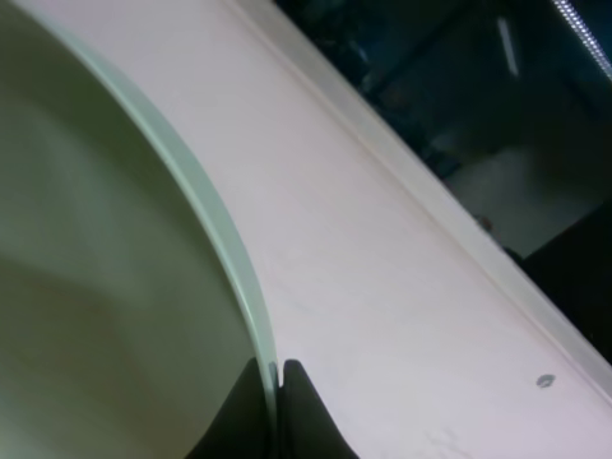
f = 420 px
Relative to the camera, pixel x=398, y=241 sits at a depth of 0.439 meters.
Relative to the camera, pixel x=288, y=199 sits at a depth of 0.420 meters.
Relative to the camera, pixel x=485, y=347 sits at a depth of 0.487 meters.
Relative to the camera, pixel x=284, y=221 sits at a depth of 0.429 meters.
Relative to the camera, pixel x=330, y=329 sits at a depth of 0.477 meters.
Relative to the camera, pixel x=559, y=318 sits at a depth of 0.484 meters.
